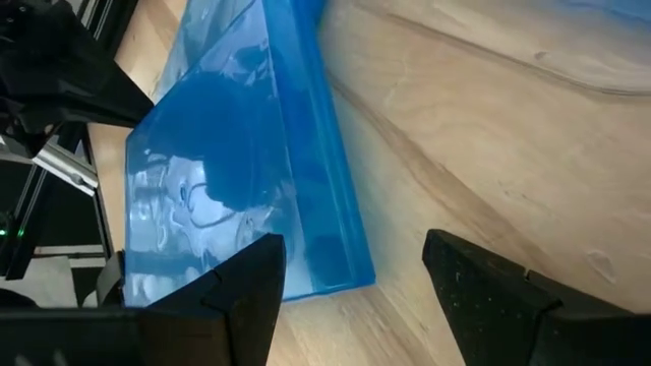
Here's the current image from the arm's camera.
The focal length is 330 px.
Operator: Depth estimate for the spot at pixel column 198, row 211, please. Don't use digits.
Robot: sixteen centimetres
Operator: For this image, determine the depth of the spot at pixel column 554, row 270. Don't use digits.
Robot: nine centimetres
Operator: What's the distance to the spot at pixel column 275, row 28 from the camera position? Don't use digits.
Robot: fourteen centimetres
